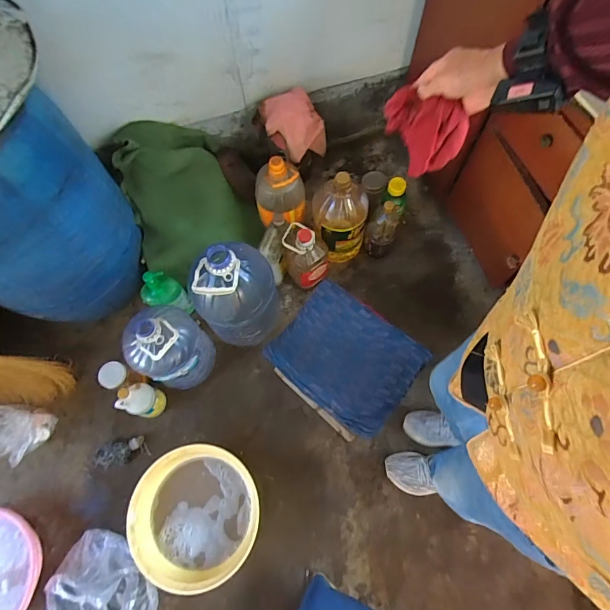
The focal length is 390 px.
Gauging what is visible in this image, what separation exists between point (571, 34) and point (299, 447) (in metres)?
1.069

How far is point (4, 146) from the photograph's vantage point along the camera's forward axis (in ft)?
2.300

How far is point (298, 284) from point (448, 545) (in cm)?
87.5

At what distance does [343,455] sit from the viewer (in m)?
1.159

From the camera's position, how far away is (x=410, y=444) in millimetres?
1170

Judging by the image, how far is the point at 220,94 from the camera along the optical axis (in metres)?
1.177

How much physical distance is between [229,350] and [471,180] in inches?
37.07

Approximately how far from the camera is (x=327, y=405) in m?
0.917

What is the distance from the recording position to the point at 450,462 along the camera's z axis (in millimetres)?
742

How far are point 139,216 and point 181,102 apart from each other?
0.368 meters

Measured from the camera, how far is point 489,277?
133.2cm

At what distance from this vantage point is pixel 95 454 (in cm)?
111.1

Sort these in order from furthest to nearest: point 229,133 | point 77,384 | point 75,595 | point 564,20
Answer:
point 229,133
point 77,384
point 75,595
point 564,20

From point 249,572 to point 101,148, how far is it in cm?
128.8

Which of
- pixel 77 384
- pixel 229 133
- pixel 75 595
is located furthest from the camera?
pixel 229 133

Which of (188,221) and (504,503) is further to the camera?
(188,221)

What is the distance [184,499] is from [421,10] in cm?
158.8

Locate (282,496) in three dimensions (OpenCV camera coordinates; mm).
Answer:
(-63, 535, 1086)

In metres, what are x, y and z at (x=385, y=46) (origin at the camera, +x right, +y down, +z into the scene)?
(0.256, -0.824, 1.241)

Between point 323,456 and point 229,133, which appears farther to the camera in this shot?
point 229,133

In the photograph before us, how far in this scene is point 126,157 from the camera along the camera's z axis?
3.665 ft

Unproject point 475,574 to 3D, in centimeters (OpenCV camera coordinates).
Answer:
(45.4, 71.8, 103.6)

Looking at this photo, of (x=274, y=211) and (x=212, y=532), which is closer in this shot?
(x=212, y=532)
